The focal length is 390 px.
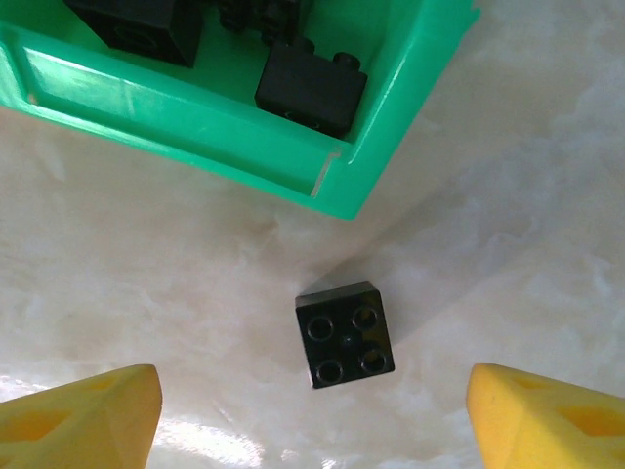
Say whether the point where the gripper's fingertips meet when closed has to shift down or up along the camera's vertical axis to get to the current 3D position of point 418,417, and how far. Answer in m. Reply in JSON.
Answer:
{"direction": "down", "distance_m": 0.041}

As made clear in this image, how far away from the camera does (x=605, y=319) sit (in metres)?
0.16

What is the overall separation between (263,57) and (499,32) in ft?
0.32

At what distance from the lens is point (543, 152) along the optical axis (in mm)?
158

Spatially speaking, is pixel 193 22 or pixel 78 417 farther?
pixel 193 22

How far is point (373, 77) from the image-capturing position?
0.358 feet

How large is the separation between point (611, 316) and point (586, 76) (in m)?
0.10

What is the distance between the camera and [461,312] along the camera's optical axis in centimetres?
16.1

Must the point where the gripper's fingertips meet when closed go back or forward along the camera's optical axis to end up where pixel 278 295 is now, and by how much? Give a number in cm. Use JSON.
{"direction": "forward", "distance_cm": 6.4}

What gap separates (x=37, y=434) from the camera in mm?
70

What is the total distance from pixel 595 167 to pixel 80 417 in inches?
7.65

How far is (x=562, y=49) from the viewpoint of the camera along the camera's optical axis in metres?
0.16

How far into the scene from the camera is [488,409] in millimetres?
84

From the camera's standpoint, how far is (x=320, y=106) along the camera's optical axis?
0.390 feet

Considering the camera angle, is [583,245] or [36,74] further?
[583,245]

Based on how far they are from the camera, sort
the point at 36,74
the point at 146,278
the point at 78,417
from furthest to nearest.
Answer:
1. the point at 146,278
2. the point at 36,74
3. the point at 78,417

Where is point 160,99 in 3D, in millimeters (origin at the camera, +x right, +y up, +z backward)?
(-43, 39, -107)

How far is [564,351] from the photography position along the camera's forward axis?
164mm

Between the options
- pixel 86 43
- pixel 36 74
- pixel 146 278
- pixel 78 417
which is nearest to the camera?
pixel 78 417

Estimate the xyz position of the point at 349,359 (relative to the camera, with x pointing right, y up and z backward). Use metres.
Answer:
(0.013, -0.044, -0.139)

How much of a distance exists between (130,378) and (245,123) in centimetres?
7.1

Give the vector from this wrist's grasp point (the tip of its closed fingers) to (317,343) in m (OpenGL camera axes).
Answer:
(0.001, -0.003, -0.046)

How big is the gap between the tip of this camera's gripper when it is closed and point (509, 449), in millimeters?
43

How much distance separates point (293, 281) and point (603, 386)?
0.464ft

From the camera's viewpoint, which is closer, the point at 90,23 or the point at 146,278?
the point at 90,23

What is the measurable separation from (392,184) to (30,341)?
0.16 m

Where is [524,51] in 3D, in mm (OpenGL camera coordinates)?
(87, 77, -156)
